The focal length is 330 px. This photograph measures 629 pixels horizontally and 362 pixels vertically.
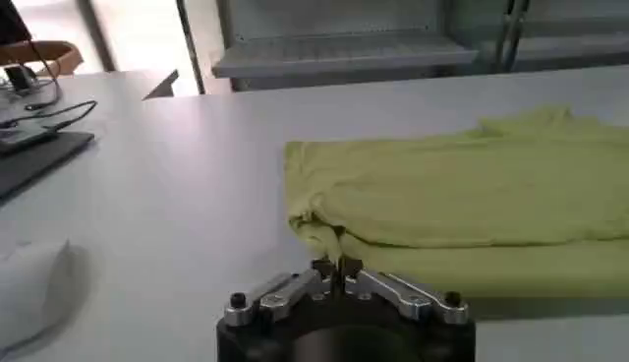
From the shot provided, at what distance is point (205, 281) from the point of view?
0.271 metres

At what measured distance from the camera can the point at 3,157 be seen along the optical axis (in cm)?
45.0

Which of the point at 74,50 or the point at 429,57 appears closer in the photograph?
the point at 429,57

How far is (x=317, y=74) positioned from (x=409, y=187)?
118.4cm

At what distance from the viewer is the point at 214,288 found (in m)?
0.265

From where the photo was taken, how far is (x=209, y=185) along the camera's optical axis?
390 mm

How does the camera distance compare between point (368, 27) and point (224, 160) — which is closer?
point (224, 160)

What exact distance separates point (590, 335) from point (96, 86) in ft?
3.132

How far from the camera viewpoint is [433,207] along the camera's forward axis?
32.2 cm

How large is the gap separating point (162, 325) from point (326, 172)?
8.99 inches

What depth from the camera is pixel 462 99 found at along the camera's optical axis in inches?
22.57

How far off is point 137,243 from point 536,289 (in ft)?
1.119

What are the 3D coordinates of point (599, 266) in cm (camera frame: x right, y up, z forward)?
(20.8, -6.0, 23.7)

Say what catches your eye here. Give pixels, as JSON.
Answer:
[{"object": "hem", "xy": [319, 236]}]

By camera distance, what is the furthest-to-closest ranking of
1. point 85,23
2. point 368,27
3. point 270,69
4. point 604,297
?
1. point 85,23
2. point 368,27
3. point 270,69
4. point 604,297

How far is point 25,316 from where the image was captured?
0.224 meters

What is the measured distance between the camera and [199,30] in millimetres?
1476

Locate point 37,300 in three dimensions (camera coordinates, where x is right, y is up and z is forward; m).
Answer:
(-0.197, -0.082, 0.229)
